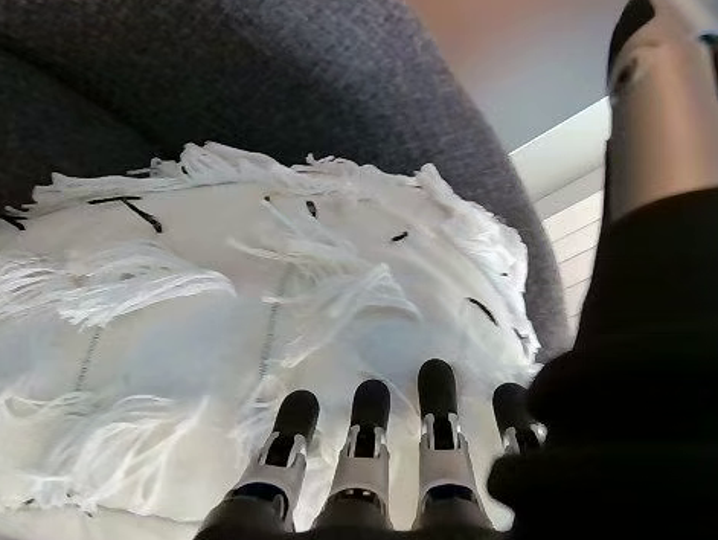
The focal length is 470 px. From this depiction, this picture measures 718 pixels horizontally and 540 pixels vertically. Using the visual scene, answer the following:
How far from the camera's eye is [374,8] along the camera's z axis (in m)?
0.595

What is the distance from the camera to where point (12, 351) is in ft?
0.714

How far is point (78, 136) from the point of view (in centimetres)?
52.7

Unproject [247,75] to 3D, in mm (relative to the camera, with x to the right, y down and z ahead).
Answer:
(-133, -235, 589)

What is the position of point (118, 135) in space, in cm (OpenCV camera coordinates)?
(-27.8, -15.6, 58.0)

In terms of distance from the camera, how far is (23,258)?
0.239m

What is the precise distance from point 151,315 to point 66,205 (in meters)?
0.139

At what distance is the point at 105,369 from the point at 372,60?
0.531 metres

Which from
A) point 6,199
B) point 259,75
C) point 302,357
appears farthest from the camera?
point 259,75

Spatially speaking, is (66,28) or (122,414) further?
(66,28)

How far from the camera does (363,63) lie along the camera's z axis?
615 mm

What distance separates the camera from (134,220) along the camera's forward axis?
265mm

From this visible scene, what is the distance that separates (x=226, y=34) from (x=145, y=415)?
1.602ft

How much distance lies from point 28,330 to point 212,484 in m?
0.109

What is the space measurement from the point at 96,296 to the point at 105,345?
0.074ft

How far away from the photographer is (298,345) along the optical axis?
0.190 metres

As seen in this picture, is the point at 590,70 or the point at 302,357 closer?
the point at 302,357

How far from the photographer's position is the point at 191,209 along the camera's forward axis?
268 mm

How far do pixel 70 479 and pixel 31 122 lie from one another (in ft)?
1.355

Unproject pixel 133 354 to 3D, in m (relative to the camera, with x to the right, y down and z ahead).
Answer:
(-0.094, 0.036, 0.207)

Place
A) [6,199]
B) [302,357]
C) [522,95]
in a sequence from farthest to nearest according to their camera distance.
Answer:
1. [522,95]
2. [6,199]
3. [302,357]

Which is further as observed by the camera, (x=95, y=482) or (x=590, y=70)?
(x=590, y=70)

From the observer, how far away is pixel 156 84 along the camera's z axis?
57.4 cm
